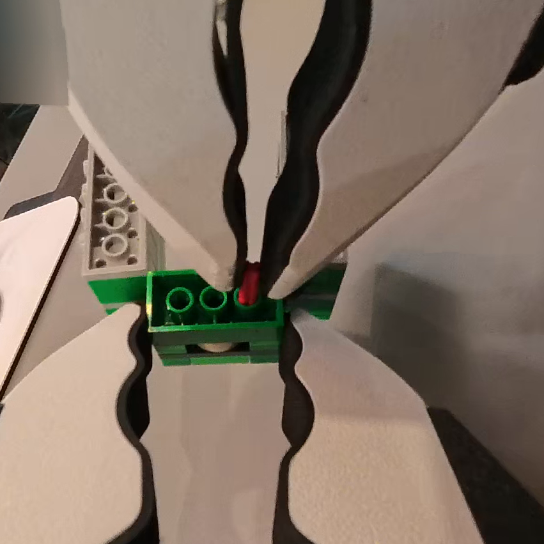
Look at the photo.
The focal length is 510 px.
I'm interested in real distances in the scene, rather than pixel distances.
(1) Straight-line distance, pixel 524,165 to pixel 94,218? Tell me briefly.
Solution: Roughly 12.7 cm in a straight line.
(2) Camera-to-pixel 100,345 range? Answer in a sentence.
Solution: It's roughly 10.5 cm from the lens.
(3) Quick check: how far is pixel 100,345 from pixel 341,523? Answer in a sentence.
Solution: My estimate is 6.2 cm.
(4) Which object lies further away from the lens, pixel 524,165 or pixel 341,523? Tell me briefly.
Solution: Pixel 524,165.
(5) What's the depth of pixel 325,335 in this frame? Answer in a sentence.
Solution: It's about 11.5 cm away.
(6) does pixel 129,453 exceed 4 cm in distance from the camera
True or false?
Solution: true
